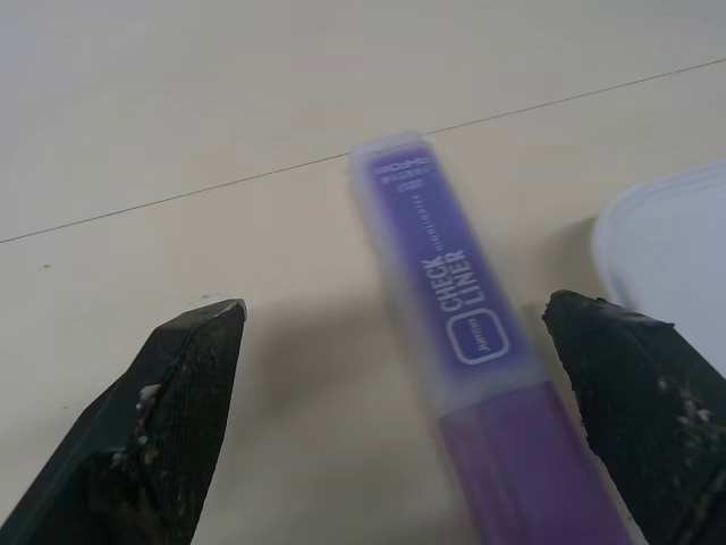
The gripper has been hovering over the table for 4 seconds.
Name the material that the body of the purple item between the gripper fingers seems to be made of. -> Plastic
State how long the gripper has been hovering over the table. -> The gripper has been hovering over the table for 4 seconds.
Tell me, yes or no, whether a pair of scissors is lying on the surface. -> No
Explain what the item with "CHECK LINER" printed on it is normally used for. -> It is normally used for highlighting text on paper.
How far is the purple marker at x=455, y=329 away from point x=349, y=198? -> 65 millimeters.
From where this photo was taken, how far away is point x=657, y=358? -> 67 millimeters.
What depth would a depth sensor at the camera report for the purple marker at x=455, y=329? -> 109 millimeters.
